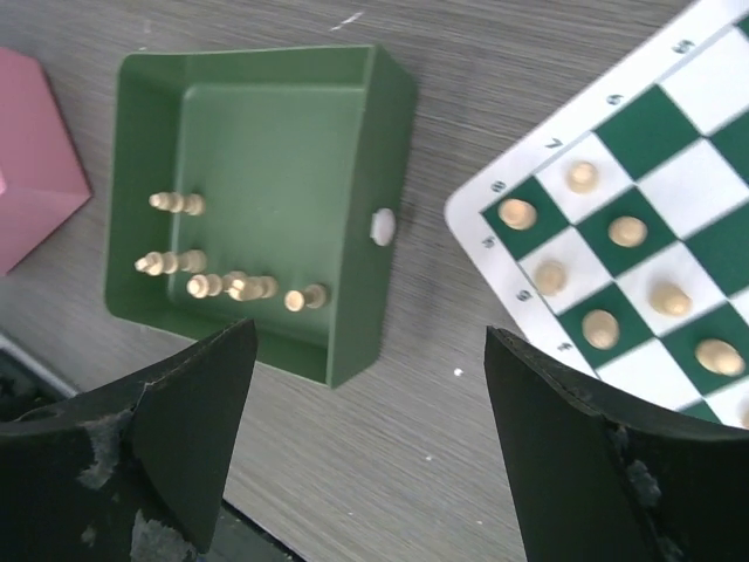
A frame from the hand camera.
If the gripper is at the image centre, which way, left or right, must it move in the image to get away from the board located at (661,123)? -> Left
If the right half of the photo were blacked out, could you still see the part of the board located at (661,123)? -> No
